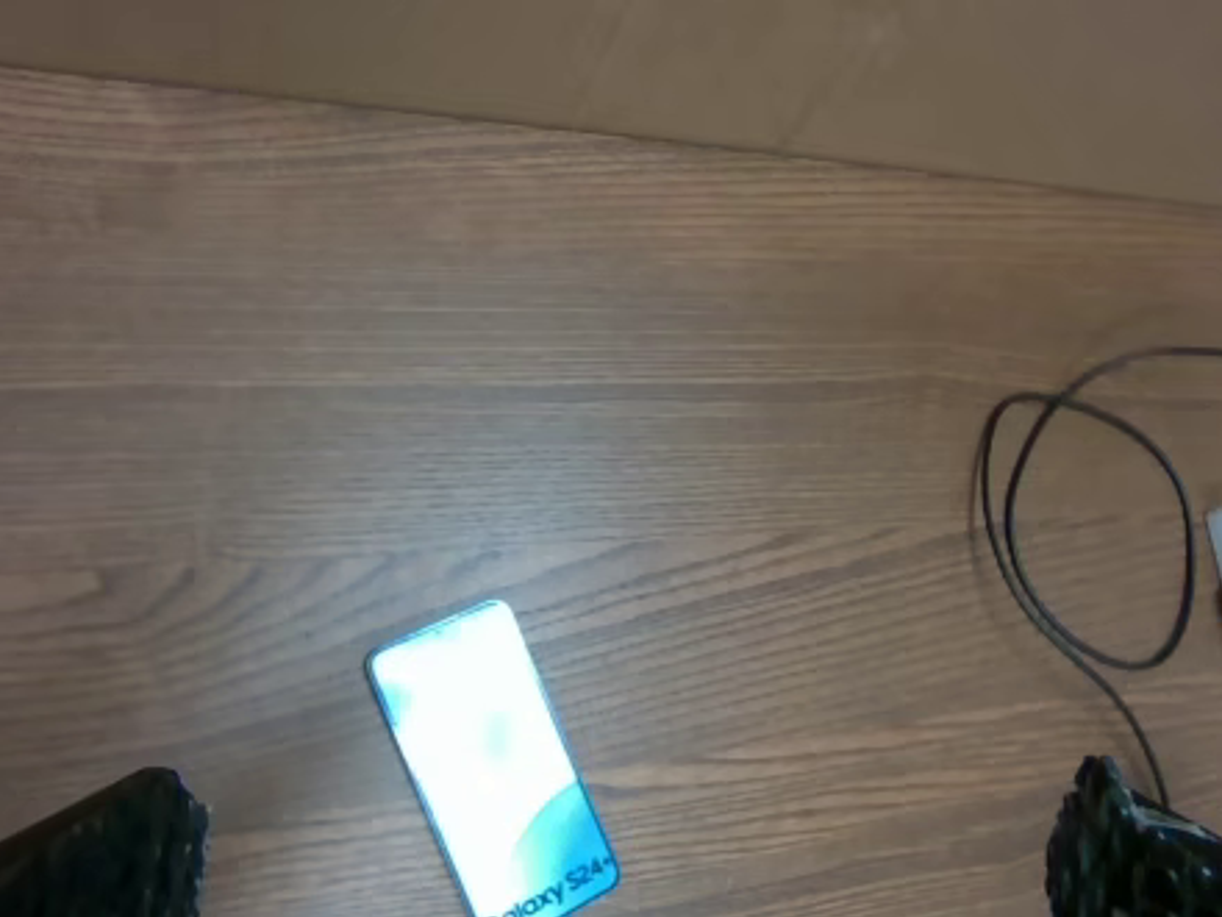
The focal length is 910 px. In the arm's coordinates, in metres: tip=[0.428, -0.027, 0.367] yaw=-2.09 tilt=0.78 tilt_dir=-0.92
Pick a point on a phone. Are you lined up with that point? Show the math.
Phone: at (456, 679)
Where the gripper would land if it went straight down: (351, 748)
Error right in the picture: about 0.047 m
Error up in the picture: about 0.034 m
Picture right, in the arm's axes = (cos(yaw), sin(yaw)) = (cos(-2.09), sin(-2.09)) = (-0.496, -0.868)
Picture up, in the arm's axes = (-sin(yaw), cos(yaw)) = (0.868, -0.496)
Move = error right * picture right + error up * picture up = 0.047 * (-0.496, -0.868) + 0.034 * (0.868, -0.496) = (0.006, -0.058) m
New position = tip + move = (0.428, -0.027) + (0.006, -0.058) = (0.434, -0.085) m
Length of the move = sqrt(0.006^2 + (-0.058)^2) = 0.058 m
Lined up (within 0.02 m)? 0.058 >= 0.02, so no
